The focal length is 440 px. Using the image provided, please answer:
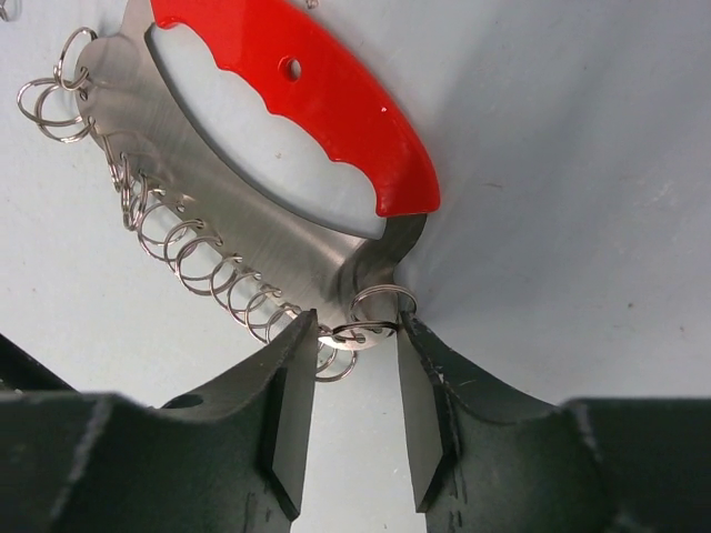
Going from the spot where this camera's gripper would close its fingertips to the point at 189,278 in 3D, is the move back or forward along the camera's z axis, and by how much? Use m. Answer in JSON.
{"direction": "forward", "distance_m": 0.034}

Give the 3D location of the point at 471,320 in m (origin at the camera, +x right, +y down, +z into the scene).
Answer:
(0.037, 0.017, 0.143)

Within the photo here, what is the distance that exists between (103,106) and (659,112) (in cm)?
18.2

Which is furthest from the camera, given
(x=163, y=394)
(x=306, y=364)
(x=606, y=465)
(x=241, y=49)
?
(x=163, y=394)

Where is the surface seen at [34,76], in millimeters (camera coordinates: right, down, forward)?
(-131, -78, 173)

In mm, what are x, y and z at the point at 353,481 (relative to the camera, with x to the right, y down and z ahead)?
(-3, 97, 197)

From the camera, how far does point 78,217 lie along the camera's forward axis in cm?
19.7

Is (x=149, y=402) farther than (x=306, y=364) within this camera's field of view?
Yes

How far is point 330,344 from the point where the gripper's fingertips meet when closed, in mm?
22

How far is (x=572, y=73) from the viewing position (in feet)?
0.350

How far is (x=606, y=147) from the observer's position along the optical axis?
0.110 metres

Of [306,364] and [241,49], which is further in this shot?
[241,49]

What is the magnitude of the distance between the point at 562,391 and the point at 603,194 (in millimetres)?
65

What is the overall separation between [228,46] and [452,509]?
0.449ft

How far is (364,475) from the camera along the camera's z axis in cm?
19.2

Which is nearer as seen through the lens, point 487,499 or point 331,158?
point 487,499

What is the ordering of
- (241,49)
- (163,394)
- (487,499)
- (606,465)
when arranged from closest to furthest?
1. (606,465)
2. (487,499)
3. (241,49)
4. (163,394)

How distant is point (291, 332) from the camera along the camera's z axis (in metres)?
0.118

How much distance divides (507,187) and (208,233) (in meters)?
0.112

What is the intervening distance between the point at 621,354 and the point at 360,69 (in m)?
0.113

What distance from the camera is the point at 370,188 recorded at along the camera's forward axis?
0.137 metres

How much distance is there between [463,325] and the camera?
145 mm

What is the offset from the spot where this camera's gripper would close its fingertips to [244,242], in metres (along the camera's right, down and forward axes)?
(-0.043, -0.027, 0.016)

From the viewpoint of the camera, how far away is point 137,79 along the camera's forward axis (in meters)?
0.154

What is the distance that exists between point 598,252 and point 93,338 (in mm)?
241

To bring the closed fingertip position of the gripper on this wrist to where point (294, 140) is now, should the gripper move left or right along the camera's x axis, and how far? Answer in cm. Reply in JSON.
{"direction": "left", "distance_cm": 2.0}

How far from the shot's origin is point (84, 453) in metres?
0.032
